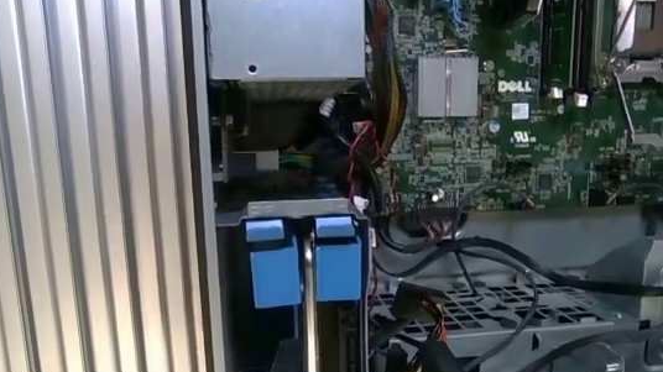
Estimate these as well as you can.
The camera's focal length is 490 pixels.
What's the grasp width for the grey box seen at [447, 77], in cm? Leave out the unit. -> 4.3
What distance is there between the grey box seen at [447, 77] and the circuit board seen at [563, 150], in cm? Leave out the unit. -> 11.1
